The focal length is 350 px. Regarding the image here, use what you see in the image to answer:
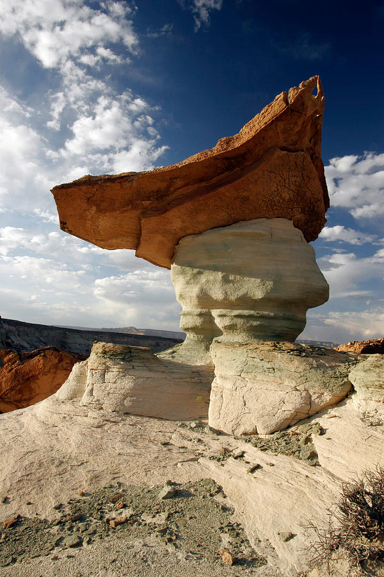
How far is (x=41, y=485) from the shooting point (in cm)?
394

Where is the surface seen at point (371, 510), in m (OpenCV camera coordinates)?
(1.42, 1.75, 2.73)

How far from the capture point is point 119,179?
23.1ft

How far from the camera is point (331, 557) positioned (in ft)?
8.50

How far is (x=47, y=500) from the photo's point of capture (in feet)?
12.1

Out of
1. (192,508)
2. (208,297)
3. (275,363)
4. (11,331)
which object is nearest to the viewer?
(192,508)

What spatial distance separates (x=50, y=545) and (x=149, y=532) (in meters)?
0.84

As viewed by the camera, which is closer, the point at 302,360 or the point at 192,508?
the point at 192,508

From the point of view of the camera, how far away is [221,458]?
4.29 metres

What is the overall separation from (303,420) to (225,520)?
1.80m

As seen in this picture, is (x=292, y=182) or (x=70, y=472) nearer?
(x=70, y=472)

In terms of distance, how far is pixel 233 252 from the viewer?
696 centimetres

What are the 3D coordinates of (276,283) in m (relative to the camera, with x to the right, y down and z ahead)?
(1.59, -0.09, 6.51)

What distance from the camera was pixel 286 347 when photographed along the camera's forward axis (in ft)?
17.1

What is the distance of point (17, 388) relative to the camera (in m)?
10.5

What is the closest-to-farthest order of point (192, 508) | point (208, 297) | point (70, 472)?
point (192, 508)
point (70, 472)
point (208, 297)

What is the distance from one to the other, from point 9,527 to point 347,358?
4.57 m

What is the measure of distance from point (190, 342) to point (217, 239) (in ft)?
7.33

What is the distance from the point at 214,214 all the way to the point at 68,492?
17.9ft

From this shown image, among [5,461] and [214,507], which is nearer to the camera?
[214,507]

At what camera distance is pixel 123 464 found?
425 cm

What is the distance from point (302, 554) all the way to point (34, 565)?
2.11 meters

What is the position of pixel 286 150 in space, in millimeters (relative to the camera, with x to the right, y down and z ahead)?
(1837, -2684, 6723)
